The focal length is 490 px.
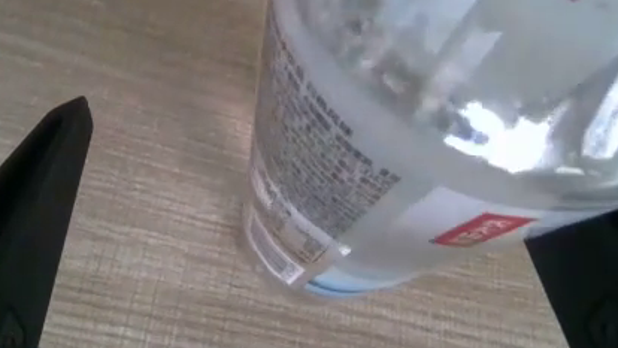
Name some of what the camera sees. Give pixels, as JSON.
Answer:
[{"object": "bottle", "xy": [438, 93]}]

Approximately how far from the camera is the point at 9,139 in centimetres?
18.3

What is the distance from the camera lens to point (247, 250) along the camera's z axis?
204 millimetres

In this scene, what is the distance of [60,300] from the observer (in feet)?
0.564

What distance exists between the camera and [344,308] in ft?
0.690
